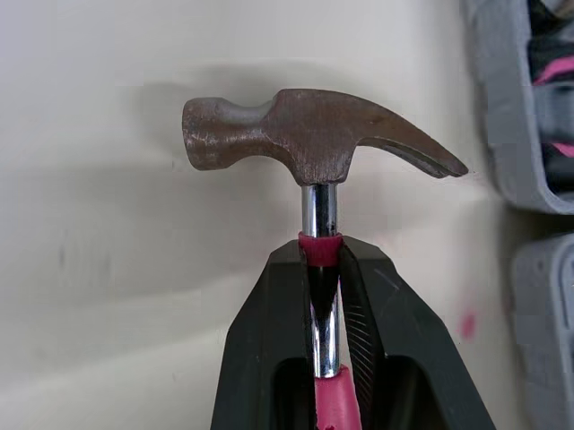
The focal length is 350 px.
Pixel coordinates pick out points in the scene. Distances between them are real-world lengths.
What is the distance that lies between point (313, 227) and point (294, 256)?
0.041 feet

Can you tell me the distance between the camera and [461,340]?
0.137 meters

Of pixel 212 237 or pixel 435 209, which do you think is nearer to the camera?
pixel 212 237

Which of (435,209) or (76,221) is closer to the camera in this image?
(76,221)

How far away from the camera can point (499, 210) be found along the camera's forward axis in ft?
0.472

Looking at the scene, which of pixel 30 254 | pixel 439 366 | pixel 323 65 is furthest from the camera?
pixel 323 65

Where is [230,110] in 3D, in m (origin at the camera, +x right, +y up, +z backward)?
(-0.016, 0.028, -0.093)

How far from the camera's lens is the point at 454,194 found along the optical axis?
13.8cm

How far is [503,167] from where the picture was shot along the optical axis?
0.436 ft

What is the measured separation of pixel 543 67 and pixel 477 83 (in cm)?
2.2

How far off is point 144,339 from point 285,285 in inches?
2.31

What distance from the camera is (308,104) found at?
91mm

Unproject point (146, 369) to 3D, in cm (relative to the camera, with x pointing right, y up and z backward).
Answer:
(-4.4, -4.8, -10.8)

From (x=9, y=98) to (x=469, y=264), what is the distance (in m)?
0.165

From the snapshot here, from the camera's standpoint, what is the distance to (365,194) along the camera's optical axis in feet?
0.419

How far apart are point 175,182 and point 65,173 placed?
31 mm

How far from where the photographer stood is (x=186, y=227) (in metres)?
0.111

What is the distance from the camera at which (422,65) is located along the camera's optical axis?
135 mm

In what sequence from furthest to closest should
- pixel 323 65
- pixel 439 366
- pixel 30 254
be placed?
pixel 323 65 > pixel 30 254 > pixel 439 366

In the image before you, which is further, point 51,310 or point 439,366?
point 51,310

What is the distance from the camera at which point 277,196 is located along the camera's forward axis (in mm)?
119

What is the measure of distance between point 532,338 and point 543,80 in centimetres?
9.7

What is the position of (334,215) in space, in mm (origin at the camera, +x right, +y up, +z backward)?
(13, 0, -98)
